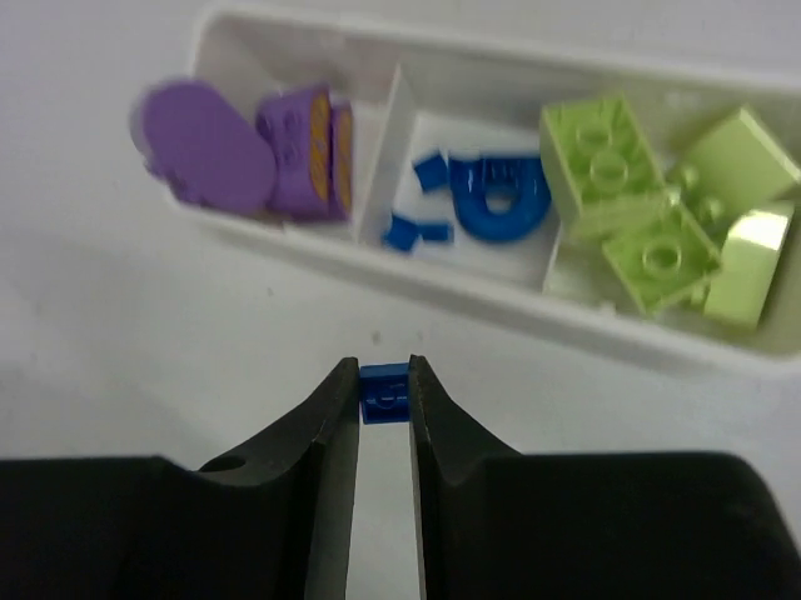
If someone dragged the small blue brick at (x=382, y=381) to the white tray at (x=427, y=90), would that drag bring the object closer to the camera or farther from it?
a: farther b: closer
a
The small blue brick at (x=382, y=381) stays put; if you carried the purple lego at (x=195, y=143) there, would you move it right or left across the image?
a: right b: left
a
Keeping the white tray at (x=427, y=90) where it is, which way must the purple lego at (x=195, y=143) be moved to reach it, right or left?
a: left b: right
b
